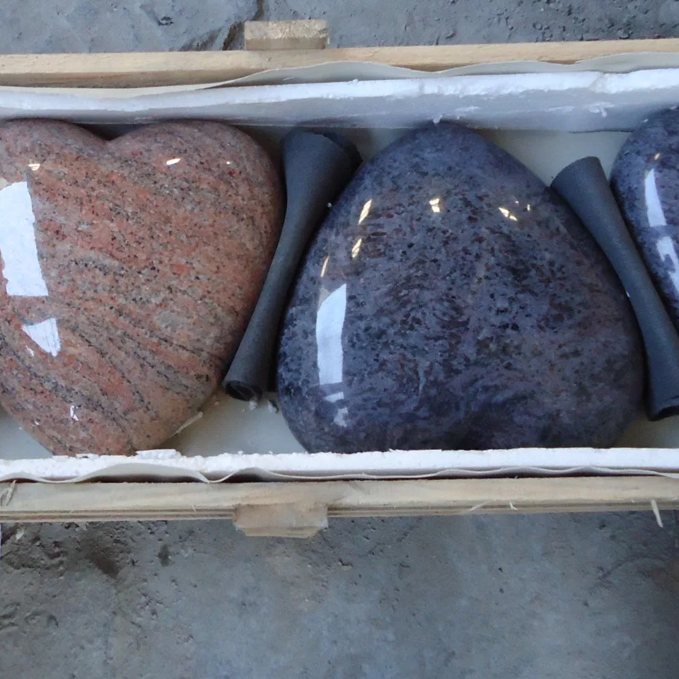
[request] depth of the polished granite heart at <455, 313>
[reply] Approximately 108.4 cm.
[request] How far are the black foam tube at <297, 231> and the spot at pixel <141, 216> from each other?
[reply] Approximately 17.4 cm.
[request] In this photo, does the spot at pixel <633, 586> lie less than 280 cm from the point the shot was taken from?
[reply] Yes.
